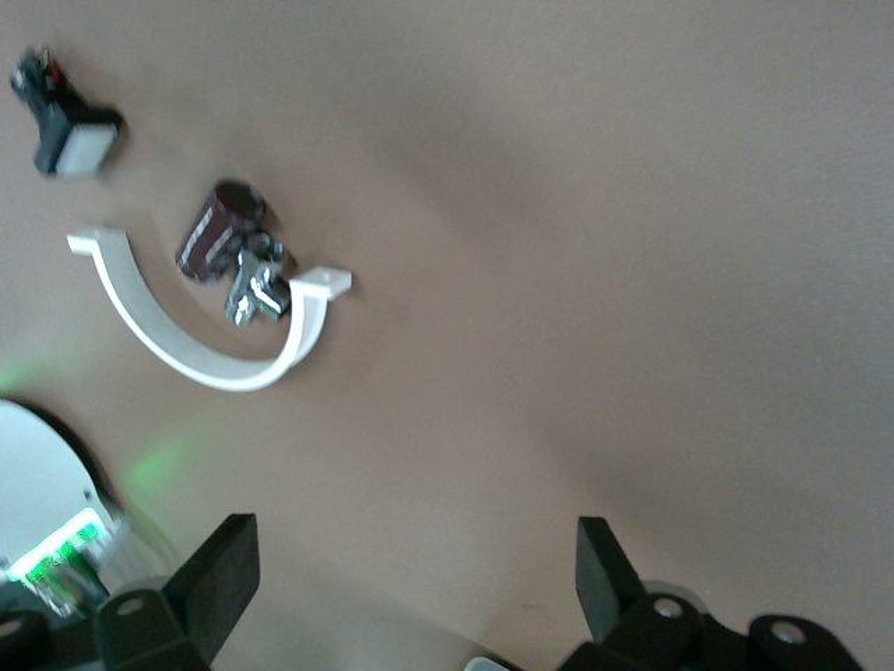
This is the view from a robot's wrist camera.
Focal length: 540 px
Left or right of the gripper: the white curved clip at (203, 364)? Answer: left
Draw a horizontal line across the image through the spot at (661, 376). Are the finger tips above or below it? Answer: below
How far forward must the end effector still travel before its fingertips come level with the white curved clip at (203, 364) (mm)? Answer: 208 millimeters
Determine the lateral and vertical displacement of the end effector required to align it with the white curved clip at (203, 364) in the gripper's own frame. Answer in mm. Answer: 160 millimeters left and 29 millimeters up
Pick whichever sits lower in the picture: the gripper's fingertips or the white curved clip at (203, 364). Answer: the gripper's fingertips
